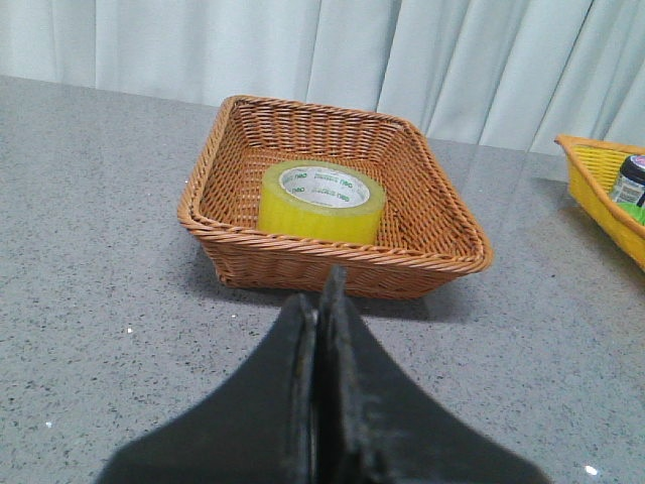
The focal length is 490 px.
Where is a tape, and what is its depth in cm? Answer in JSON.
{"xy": [296, 207], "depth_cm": 39.4}
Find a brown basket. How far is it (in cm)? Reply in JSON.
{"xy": [430, 242], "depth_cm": 45.3}
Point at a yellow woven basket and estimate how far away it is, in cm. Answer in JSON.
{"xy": [597, 160], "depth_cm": 68.1}
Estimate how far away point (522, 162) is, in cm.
80.4
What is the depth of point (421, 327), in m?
0.393
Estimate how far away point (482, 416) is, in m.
0.324
